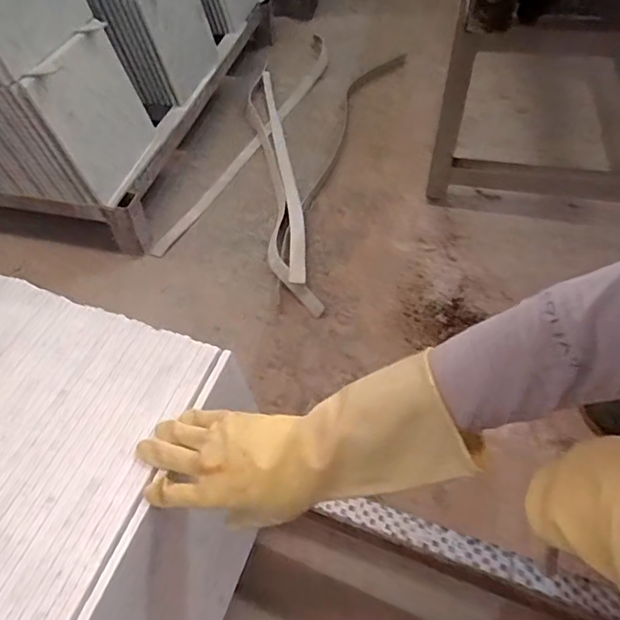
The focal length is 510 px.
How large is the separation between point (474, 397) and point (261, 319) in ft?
2.662

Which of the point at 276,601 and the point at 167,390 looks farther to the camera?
the point at 276,601

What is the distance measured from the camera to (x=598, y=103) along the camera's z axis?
1452mm

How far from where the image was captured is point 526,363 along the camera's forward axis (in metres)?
0.334

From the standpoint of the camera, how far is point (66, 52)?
0.999 m

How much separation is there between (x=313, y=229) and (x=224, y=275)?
25.8cm

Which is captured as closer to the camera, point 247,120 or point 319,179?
point 319,179

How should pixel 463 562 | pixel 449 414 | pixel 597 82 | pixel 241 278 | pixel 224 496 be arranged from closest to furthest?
pixel 449 414 → pixel 224 496 → pixel 463 562 → pixel 241 278 → pixel 597 82

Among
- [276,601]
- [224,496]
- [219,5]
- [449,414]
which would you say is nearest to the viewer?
[449,414]

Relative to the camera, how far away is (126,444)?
48.3 centimetres

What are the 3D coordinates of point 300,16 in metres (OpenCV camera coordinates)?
(-0.036, -1.157, 1.929)

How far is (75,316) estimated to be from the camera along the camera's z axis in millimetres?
583

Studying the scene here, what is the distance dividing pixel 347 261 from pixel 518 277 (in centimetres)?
38.1

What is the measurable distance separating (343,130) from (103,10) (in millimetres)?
750

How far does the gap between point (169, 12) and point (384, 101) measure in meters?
0.810

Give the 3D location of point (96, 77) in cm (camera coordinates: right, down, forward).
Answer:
(-48.7, -53.1, 109.4)

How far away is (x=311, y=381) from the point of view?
1052 mm

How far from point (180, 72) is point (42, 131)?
0.504m

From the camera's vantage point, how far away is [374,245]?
126.9 centimetres

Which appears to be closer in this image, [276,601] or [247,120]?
[276,601]

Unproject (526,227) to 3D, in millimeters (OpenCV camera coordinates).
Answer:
(533, -211, 1310)

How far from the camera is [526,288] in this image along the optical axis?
118.3 cm

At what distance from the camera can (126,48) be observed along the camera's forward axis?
3.969 ft
